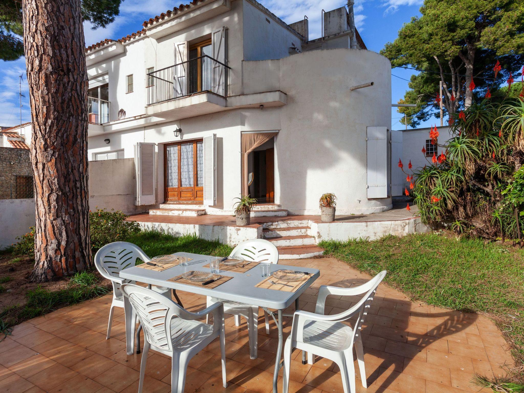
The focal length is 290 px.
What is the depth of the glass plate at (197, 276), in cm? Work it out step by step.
Opposite edges: (181, 275), (211, 276)
Real size ≈ 25.3 cm
Apparent size = √((211 - 181)² + (276 - 275)²) = 30 px
Distance from the camera = focal length · real size / apparent size = 290 · 25.3 / 30 = 244.6 cm
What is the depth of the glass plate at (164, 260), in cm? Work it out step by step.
Opposite edges: (151, 260), (177, 258)
Real size ≈ 26.5 cm
Apparent size = √((177 - 151)² + (260 - 258)²) = 26 px
Distance from the camera = focal length · real size / apparent size = 290 · 26.5 / 26 = 295.6 cm
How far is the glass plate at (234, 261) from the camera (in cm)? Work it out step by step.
Opposite edges: (221, 260), (244, 260)
Real size ≈ 23.0 cm
Apparent size = 244 - 221 = 23 px
Distance from the camera = focal length · real size / apparent size = 290 · 23.0 / 23 = 290.0 cm
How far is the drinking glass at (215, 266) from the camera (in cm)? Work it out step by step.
Opposite edges: (215, 256), (214, 273)
Real size ≈ 14.8 cm
Apparent size = √((215 - 214)² + (273 - 256)²) = 17 px
Distance from the camera = focal length · real size / apparent size = 290 · 14.8 / 17 = 252.5 cm
